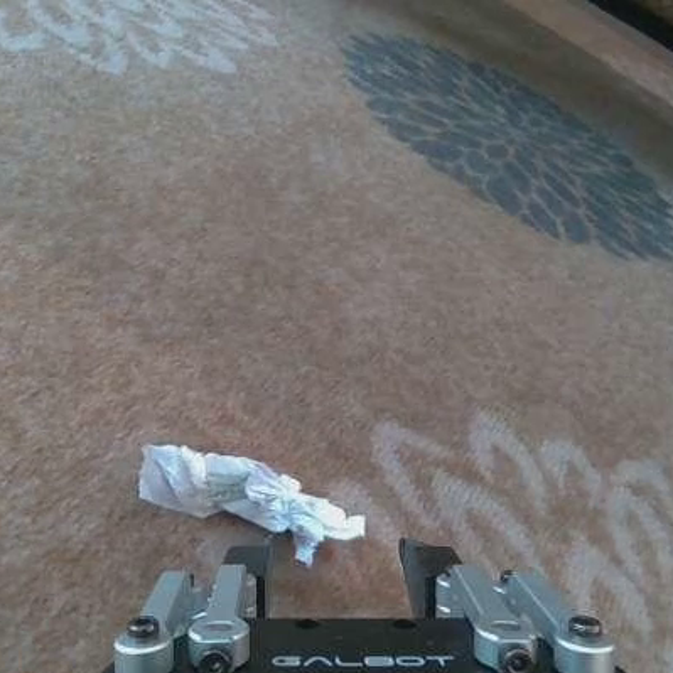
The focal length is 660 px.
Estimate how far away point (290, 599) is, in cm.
22.3
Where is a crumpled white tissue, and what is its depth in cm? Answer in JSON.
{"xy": [243, 489], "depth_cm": 22.9}
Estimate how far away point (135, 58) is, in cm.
44.2
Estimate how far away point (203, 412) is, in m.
0.263
